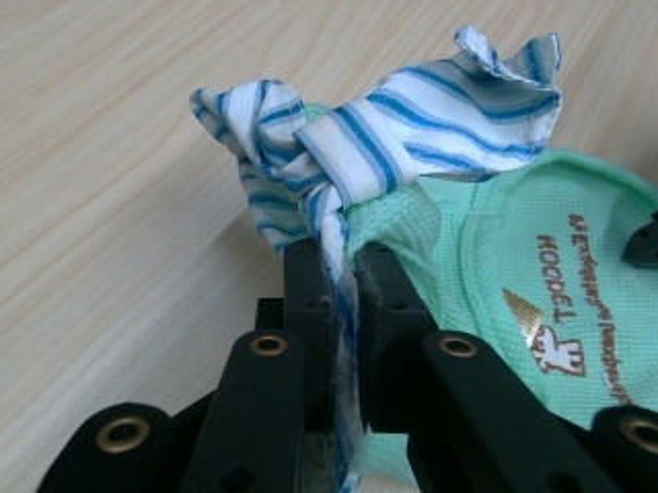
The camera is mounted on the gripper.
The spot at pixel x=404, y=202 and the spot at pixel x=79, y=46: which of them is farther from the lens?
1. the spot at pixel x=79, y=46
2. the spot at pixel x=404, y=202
1. the spot at pixel x=79, y=46

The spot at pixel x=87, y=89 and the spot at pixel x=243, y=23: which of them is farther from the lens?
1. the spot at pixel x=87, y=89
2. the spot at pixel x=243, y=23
2. the spot at pixel x=243, y=23

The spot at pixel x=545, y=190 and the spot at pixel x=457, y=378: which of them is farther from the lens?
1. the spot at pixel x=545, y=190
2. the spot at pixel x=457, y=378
1. the spot at pixel x=545, y=190

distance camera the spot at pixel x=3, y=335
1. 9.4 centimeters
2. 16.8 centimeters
2. 16.8 centimeters

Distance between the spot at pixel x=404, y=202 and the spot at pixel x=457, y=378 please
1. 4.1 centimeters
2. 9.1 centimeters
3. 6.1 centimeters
3. 6.1 centimeters

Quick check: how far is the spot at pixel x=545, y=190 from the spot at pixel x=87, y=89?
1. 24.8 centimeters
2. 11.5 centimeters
1. 24.8 centimeters

